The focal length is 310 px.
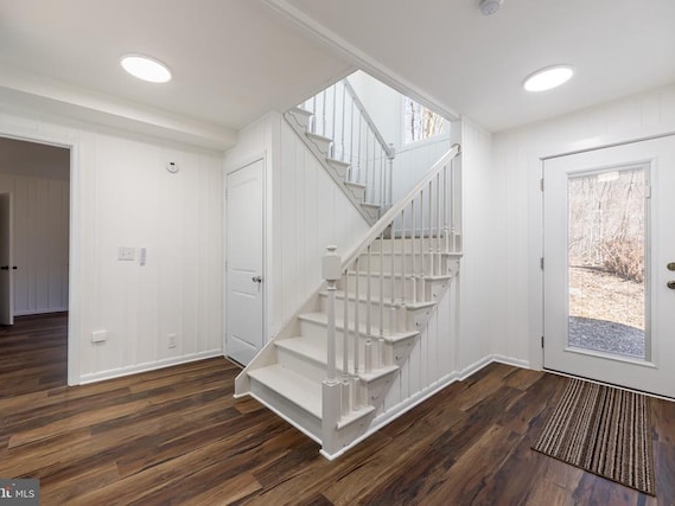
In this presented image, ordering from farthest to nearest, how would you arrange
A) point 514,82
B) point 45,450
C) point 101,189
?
1. point 101,189
2. point 514,82
3. point 45,450

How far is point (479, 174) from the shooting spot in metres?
3.06

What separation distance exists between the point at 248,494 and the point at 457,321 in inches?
79.6

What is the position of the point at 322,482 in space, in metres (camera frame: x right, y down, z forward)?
(-0.08, 1.14, 1.55)

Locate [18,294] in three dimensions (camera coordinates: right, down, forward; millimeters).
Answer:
(-5688, 740, 5557)

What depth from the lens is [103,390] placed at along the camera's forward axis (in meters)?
2.57

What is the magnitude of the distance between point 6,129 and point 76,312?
149 cm

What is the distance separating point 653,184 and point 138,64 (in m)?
3.86

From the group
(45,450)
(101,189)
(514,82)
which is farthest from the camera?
(101,189)

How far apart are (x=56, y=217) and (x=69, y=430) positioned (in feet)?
18.9

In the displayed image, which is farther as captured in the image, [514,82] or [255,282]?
[255,282]

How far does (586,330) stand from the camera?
2.73m

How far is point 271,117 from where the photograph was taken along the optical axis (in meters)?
2.77

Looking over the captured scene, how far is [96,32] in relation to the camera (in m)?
1.81

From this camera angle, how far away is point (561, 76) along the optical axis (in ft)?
7.21

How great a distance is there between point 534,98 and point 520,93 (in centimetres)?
20

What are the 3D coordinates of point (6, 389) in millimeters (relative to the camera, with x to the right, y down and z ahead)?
(-2703, 1114, 2547)

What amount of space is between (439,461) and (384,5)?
2.41m

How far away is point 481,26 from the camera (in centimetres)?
172

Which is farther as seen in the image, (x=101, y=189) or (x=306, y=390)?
(x=101, y=189)

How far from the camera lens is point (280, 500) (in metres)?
1.44

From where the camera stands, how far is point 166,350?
314cm

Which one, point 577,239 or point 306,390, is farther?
point 577,239
